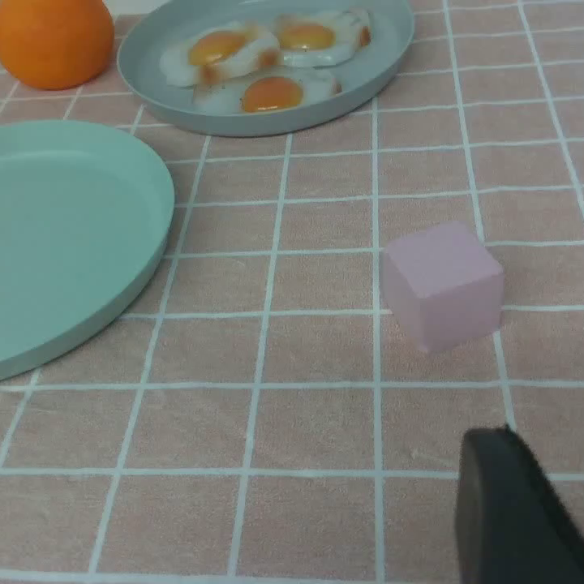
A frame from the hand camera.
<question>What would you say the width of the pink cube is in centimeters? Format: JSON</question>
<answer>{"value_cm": 5.0}</answer>
